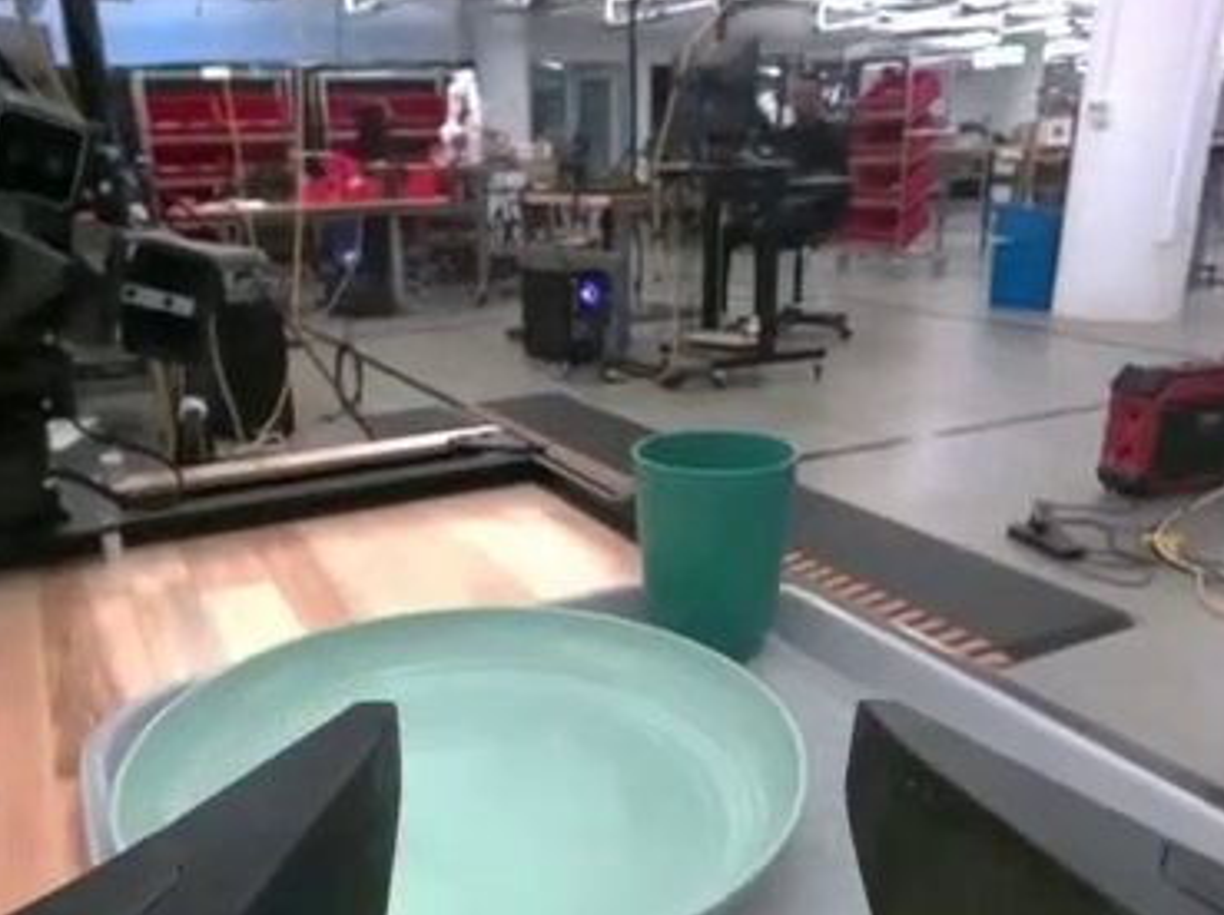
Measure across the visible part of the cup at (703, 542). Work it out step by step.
Real size ≈ 6.9 cm
Edges: (638, 538), (784, 549)
Apparent size = √((784 - 638)² + (549 - 538)²) = 146 px
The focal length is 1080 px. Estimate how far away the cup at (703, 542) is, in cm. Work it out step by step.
Depth = focal length · real size / apparent size = 1080 · 6.9 / 146 = 51.0 cm
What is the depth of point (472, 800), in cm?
42.9
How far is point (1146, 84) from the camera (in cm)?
493.6
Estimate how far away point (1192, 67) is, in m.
4.84
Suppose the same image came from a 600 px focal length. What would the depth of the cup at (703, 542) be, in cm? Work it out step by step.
Depth = focal length · real size / apparent size = 600 · 6.9 / 146 = 28.4 cm
